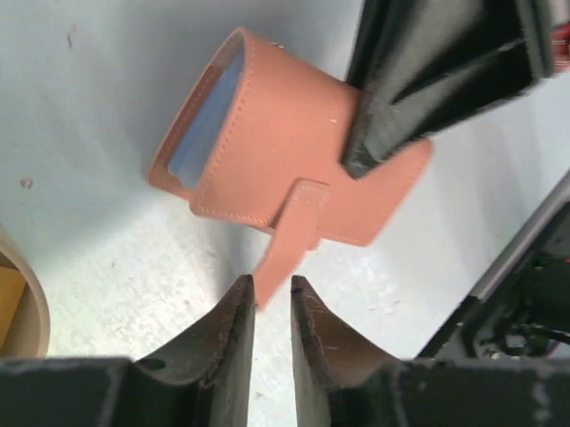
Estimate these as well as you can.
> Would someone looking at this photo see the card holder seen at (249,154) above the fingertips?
yes
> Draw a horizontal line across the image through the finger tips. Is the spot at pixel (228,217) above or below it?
above
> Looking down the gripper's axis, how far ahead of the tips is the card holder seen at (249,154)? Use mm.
46
